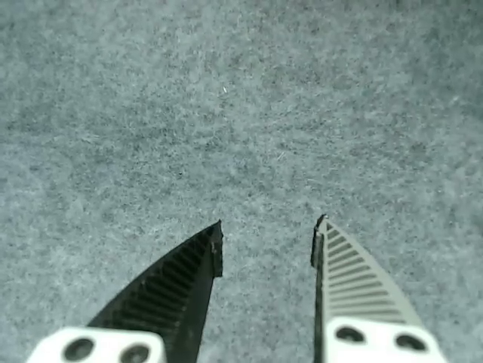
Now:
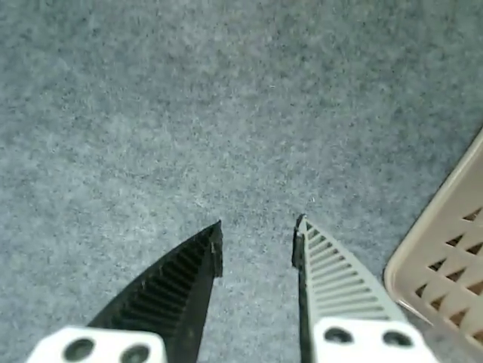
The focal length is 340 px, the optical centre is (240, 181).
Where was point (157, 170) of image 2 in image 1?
[22, 112]
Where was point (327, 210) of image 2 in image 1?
[246, 97]
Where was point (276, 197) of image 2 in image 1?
[178, 101]
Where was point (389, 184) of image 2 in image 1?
[315, 39]
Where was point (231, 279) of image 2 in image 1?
[153, 221]
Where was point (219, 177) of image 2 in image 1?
[99, 97]
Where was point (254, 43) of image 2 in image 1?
out of view
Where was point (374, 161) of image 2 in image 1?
[287, 15]
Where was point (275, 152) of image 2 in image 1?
[159, 43]
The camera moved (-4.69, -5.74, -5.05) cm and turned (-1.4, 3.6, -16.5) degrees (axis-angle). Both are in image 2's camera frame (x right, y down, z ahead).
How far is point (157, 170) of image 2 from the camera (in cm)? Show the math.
Same point in image 1: (22, 112)
Lens distortion: small
Without the rotation = (22, 112) rotated by (1.4, -3.6, 16.5) degrees = (21, 35)
Disparity in x = 21 - 157 = -136 px
Pixels from centre = 21 - 240 = -219 px
Depth = (focal length · move right - pixels from centre · move ahead) / disparity = (340 · (-4.69) - (-219) · (-5.05)) / (-136) = (-1594.6 - 1105.95) / (-136) = -2700.55 / (-136) = 19.9 cm
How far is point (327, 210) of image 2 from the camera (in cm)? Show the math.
Same point in image 1: (246, 97)
Lens distortion: small
Without the rotation = (246, 97) rotated by (1.4, -3.6, 16.5) degrees = (250, 91)
Disparity in y = 91 - 210 = -119 px
Pixels from centre = 91 - 181 = -90 px
Depth = (focal length · move down - pixels from centre · move ahead) / disparity = (340 · (-5.74) - (-90) · (-5.05)) / (-119) = (-1951.6 - 454.5) / (-119) = -2406.1 / (-119) = 20.2 cm
